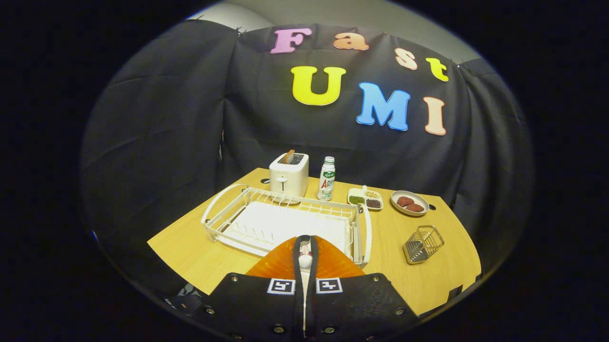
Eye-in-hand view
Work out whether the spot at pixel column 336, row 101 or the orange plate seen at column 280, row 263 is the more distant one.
the spot at pixel column 336, row 101

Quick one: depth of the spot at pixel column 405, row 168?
approx. 85.6 cm

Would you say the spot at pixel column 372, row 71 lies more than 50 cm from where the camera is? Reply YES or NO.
YES

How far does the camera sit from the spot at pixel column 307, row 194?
approx. 65.7 cm

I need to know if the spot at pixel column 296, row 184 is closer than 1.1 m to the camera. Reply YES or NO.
YES

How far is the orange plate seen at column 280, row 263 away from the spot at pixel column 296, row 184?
approx. 45.3 cm

